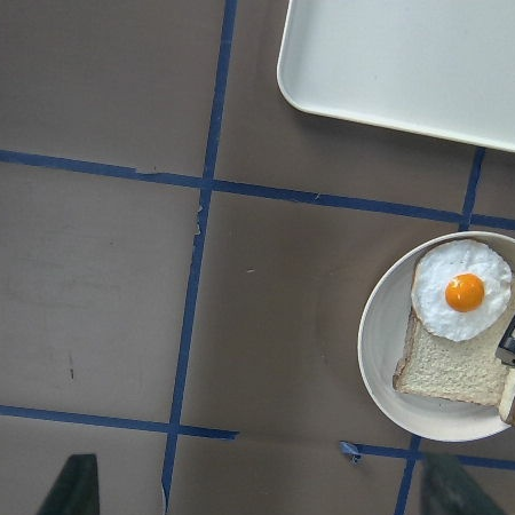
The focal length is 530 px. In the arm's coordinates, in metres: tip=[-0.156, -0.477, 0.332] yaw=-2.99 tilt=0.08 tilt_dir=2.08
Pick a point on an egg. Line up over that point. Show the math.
Egg: pixel (460, 288)
Going straight down, the gripper lands at: (217, 273)
Error right in the image ≈ 0.213 m
Error up in the image ≈ -0.011 m
Image right, in the arm's axes = (cos(yaw), sin(yaw)) = (cos(-2.99), sin(-2.99)) = (-0.989, -0.151)
Image up, in the arm's axes = (-sin(yaw), cos(yaw)) = (0.151, -0.989)
Move = error right · image right + error up · image up = 0.213 · (-0.989, -0.151) + (-0.011) · (0.151, -0.989) = (-0.212, -0.021) m
New position = tip + move = (-0.156, -0.477) + (-0.212, -0.021) = (-0.368, -0.498) m
Distance to move = √((-0.212)² + (-0.021)²) = 0.213 m
Lined up already (within 0.02 m)? 0.213 ≥ 0.02, so no
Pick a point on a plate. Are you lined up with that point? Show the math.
Plate: pixel (433, 418)
Going straight down, the gripper lands at: (217, 273)
Error right in the image ≈ 0.206 m
Error up in the image ≈ -0.143 m
Image right, in the arm's axes = (cos(yaw), sin(yaw)) = (cos(-2.99), sin(-2.99)) = (-0.989, -0.151)
Image up, in the arm's axes = (-sin(yaw), cos(yaw)) = (0.151, -0.989)
Move = error right · image right + error up · image up = 0.206 · (-0.989, -0.151) + (-0.143) · (0.151, -0.989) = (-0.225, 0.110) m
New position = tip + move = (-0.156, -0.477) + (-0.225, 0.110) = (-0.381, -0.367) m
Distance to move = √((-0.225)² + 0.110²) = 0.250 m
Lined up (within 0.02 m)? 0.250 ≥ 0.02, so no
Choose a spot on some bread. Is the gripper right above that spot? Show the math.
Bread: pixel (437, 366)
Going straight down, the gripper lands at: (217, 273)
Error right in the image ≈ 0.204 m
Error up in the image ≈ -0.089 m
Image right, in the arm's axes = (cos(yaw), sin(yaw)) = (cos(-2.99), sin(-2.99)) = (-0.989, -0.151)
Image up, in the arm's axes = (-sin(yaw), cos(yaw)) = (0.151, -0.989)
Move = error right · image right + error up · image up = 0.204 · (-0.989, -0.151) + (-0.089) · (0.151, -0.989) = (-0.215, 0.057) m
New position = tip + move = (-0.156, -0.477) + (-0.215, 0.057) = (-0.371, -0.420) m
Distance to move = √((-0.215)² + 0.057²) = 0.222 m
Lined up (within 0.02 m)? 0.222 ≥ 0.02, so no
